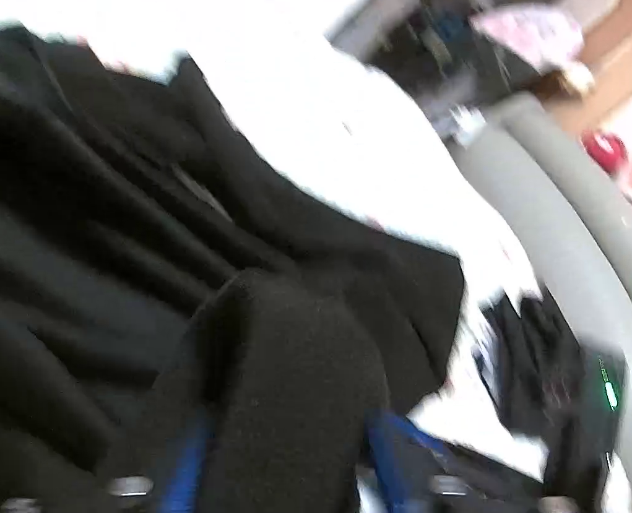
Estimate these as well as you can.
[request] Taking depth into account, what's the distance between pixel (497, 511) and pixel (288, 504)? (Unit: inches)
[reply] Best guess: 2.2 inches.
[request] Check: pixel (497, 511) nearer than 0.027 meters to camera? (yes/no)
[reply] no
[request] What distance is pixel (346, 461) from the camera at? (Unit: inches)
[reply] It's about 4.0 inches away.
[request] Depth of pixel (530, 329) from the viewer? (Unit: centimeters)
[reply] Roughly 69.7 centimeters from the viewpoint.
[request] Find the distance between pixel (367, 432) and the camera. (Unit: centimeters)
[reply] Roughly 10.6 centimeters from the viewpoint.
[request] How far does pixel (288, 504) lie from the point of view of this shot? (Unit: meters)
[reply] 0.087 meters or so.
